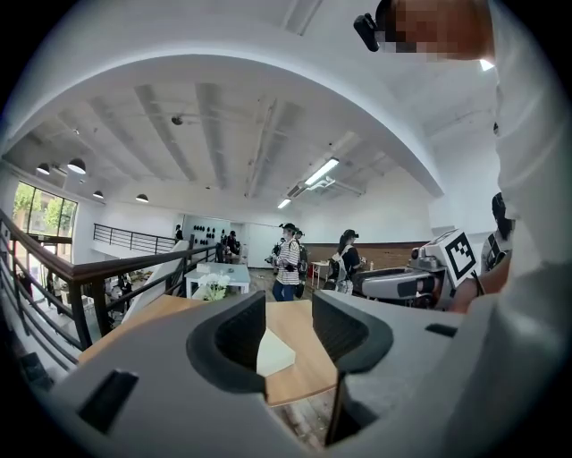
The distance between the lens and the spot at 180,219 is 5.70 m.
The depth of the spot at 342,111 is 0.76 m.
From where the picture was taken, the spot at 254,148 is about 3.24 m away.
Of the spot at 344,114 and the spot at 381,251, the one farther from the camera is the spot at 381,251.
The camera is separated from the spot at 405,209 by 2.40 m.
Seen from the camera, the spot at 303,112 lies at a depth of 1.99 m.
The vector from the spot at 405,209 to the spot at 180,219 has a length of 8.62 m.
